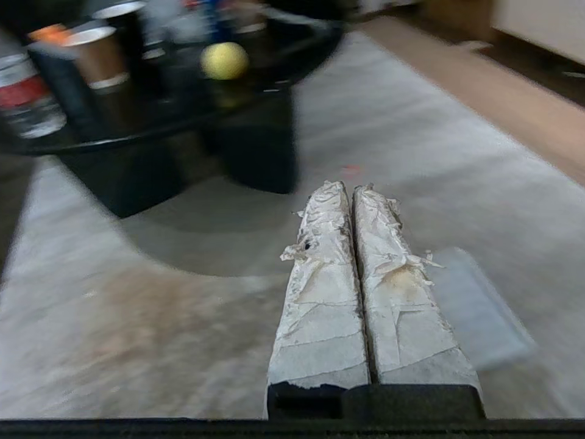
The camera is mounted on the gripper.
In camera coordinates, point [306, 150] has a depth of one thousand two hundred ninety-nine millimetres.
Weighing point [261, 101] against point [196, 303] for camera distance, the nearer is point [261, 101].
Looking at point [157, 88] and point [83, 323], the one further back is point [83, 323].
The camera's distance to point [232, 29] comes out to nine hundred ten millimetres.
The straight-line distance between point [261, 101] and point [196, 303] is four hundred ninety-one millimetres.
The estimated depth of point [450, 185] from the camera is one thousand seventy-two millimetres.
